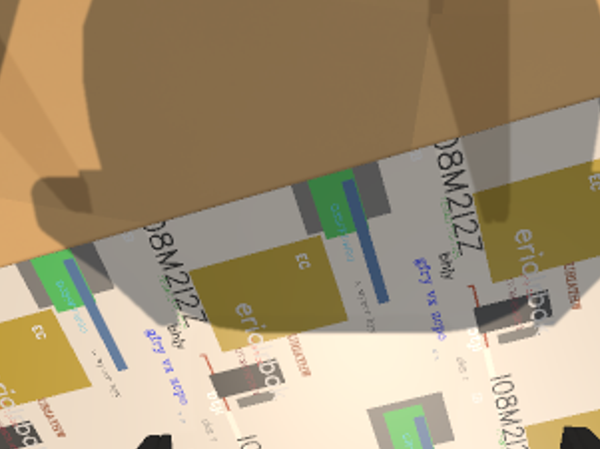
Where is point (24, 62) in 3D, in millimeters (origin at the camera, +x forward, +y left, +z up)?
(134, 50, 29)

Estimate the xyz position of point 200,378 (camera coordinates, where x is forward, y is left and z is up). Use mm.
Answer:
(160, 22, -34)

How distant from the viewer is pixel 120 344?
15.7cm

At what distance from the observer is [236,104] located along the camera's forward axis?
136mm

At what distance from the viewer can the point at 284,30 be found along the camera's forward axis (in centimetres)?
13.0

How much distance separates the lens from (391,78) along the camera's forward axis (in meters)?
0.13

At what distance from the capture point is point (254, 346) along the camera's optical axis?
0.16 meters

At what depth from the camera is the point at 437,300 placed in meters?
0.15

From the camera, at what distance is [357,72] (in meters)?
0.13

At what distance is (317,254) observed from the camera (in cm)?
14.7

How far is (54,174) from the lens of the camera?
5.60 inches
